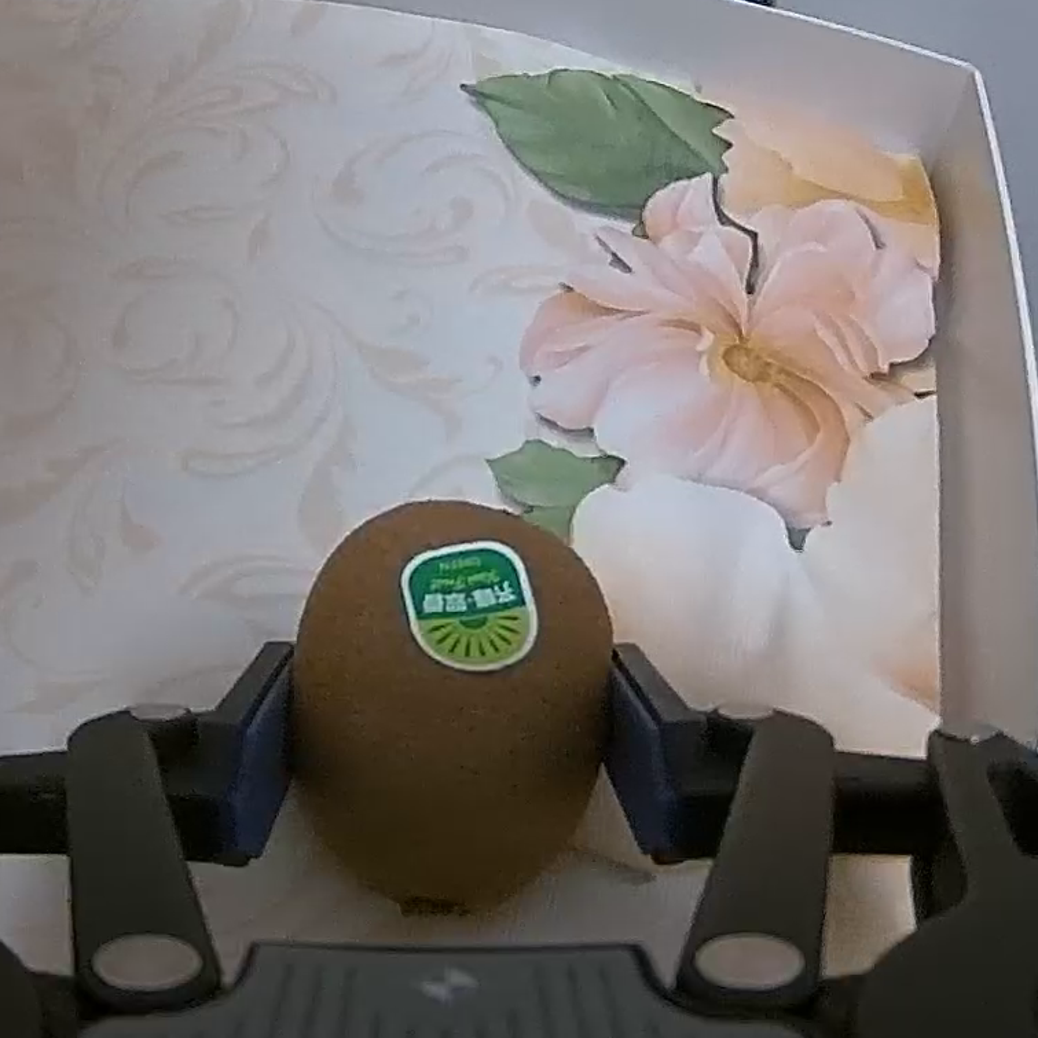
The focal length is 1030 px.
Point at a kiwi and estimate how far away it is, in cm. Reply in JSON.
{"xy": [443, 778], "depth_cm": 12.3}
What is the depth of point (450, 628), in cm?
13.0
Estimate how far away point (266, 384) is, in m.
0.214
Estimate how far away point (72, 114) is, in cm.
26.9
